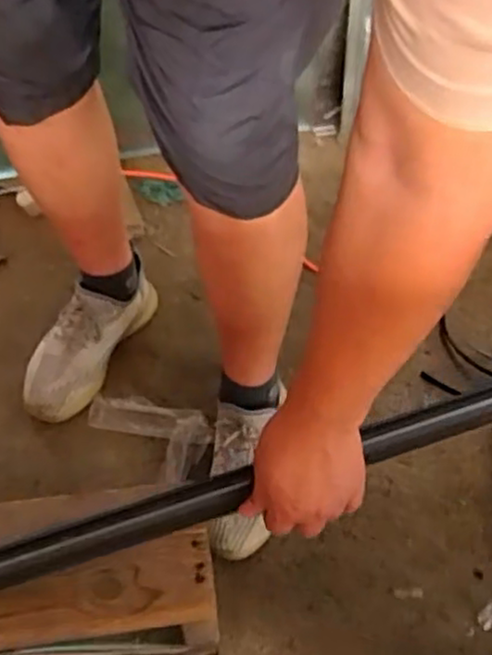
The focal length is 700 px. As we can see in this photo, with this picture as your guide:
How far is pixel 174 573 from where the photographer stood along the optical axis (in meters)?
0.653

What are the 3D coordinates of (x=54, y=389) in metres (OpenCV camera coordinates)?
(-0.276, 0.093, 1.003)

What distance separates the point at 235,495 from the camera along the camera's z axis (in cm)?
65.0

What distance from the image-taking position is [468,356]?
3.823ft

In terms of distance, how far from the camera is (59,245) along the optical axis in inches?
48.13

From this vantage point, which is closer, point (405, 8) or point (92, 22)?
point (405, 8)

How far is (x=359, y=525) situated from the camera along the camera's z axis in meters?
0.964

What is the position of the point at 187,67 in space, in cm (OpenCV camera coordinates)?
(-4.5, -20.1, 57.2)

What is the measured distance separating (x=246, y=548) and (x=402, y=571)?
0.220 m

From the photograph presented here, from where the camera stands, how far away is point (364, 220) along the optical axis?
406 millimetres

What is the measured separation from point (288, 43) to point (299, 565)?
64.4 centimetres

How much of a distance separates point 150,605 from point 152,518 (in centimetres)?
8.2

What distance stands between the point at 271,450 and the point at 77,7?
452 mm

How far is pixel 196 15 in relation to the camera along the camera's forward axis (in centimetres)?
54.4

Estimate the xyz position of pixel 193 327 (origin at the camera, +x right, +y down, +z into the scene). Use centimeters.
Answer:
(-8.5, 0.2, 113.7)

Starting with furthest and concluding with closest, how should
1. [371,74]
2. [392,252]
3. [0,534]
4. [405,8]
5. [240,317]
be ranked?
[240,317] → [0,534] → [392,252] → [371,74] → [405,8]

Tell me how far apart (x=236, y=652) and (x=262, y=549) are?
13.6 centimetres

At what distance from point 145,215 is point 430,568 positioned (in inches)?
30.34

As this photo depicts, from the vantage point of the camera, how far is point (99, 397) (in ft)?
3.486

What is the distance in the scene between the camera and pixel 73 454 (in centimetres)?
100.2

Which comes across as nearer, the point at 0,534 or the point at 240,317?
the point at 0,534

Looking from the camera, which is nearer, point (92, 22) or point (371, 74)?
point (371, 74)

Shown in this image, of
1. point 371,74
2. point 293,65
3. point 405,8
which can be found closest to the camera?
point 405,8
